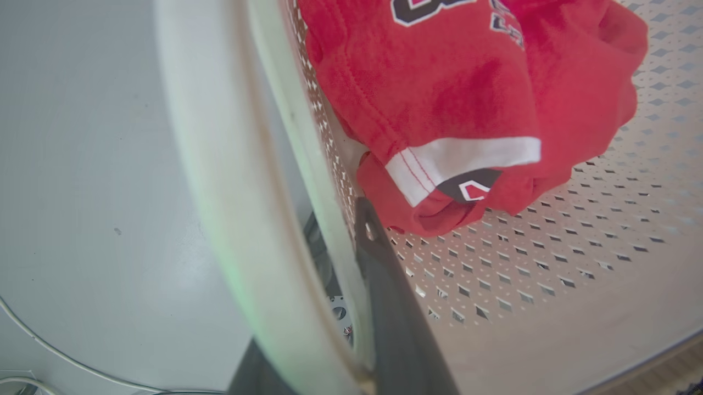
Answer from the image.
Q1. What distance is there between the surface at (134, 112) and the surface at (76, 180)? Tell me briefly.
A1. Close to 148 millimeters.

Q2. Less than 200 millimeters from the camera: is that where the surface at (76, 180) is?
A2. Nope

Q3. the depth at the surface at (63, 180)? Tell me briefly.
A3. That's 402 millimeters.

Q4. The surface at (134, 112) is how far from the camera? Tell me briefly.
A4. About 399 millimeters from the camera.

Q5. what depth is the surface at (124, 96) at
Tell me briefly.
A5. Estimated at 391 millimeters.

Q6. What depth would a depth sensor at the camera report for the surface at (143, 198)? Tell me briefly.
A6. Estimated at 423 millimeters.

Q7. How far back from the lens is the surface at (122, 303)? Tell me briefly.
A7. Estimated at 387 millimeters.

Q8. What's the as-the-crow-flies distance from the surface at (156, 274) to the surface at (143, 198)? Tell me briefly.
A8. Straight line: 127 millimeters.

